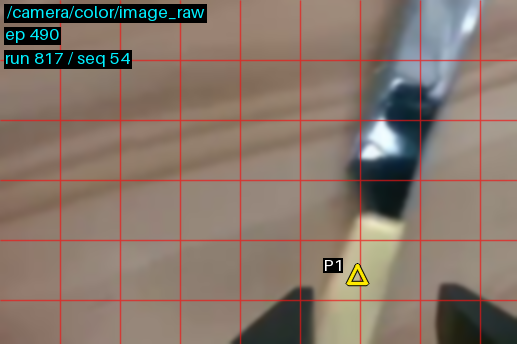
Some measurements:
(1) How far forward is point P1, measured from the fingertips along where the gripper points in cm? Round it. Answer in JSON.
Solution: {"result_cm": 1}
